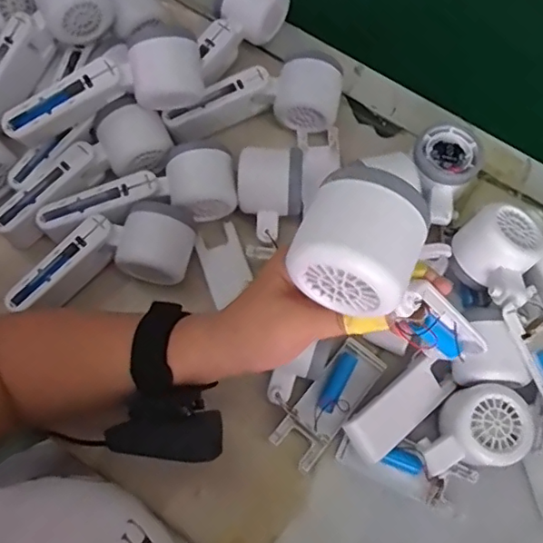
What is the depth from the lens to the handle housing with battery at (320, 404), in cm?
44.8
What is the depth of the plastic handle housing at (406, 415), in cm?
43.6
